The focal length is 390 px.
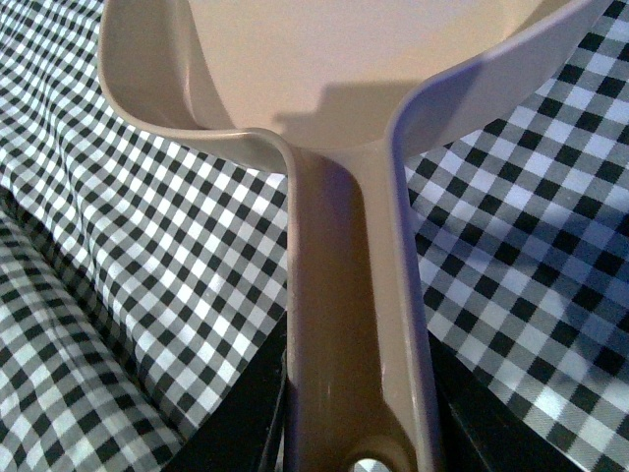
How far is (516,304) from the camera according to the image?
203 millimetres

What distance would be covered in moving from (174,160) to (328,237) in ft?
0.85

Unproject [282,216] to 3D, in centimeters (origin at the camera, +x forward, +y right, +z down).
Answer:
(26.6, -2.1, -1.6)

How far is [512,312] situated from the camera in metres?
0.20

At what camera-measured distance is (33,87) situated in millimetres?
429

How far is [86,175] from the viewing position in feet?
1.13

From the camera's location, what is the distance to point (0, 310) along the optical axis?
26.8 centimetres

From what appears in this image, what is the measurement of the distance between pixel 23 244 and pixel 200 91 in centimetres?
23.4

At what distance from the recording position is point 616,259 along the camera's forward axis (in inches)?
7.44

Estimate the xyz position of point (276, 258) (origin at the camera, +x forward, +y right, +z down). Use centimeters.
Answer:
(26.1, -2.5, 1.1)

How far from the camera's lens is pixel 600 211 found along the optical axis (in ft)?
0.64

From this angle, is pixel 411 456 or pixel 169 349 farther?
pixel 169 349

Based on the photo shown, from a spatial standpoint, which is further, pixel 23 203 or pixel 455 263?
pixel 23 203

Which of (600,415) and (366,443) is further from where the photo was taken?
(600,415)

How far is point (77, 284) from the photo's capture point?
0.33 meters

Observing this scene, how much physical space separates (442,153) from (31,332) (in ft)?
0.94

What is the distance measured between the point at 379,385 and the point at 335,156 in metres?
0.06
